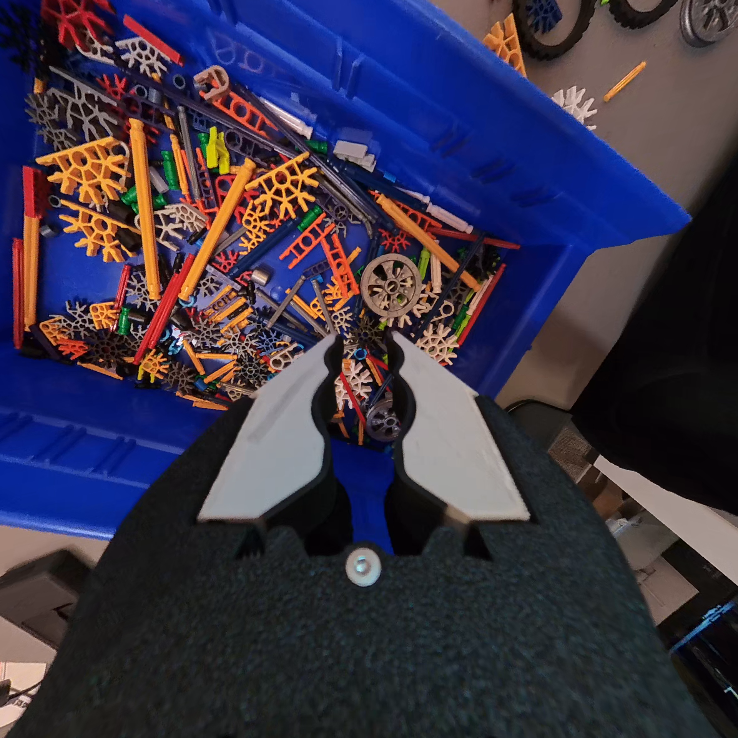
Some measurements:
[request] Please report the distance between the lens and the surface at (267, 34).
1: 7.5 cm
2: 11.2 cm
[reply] 2: 11.2 cm
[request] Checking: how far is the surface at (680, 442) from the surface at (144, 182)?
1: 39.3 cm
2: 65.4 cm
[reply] 1: 39.3 cm
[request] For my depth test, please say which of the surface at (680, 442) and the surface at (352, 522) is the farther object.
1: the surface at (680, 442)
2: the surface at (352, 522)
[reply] 1: the surface at (680, 442)
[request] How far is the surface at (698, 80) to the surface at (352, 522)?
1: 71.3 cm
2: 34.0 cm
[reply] 2: 34.0 cm
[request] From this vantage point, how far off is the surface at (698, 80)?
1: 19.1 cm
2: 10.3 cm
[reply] 1: 19.1 cm
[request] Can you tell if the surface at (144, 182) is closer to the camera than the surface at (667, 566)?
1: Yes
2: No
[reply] 1: Yes
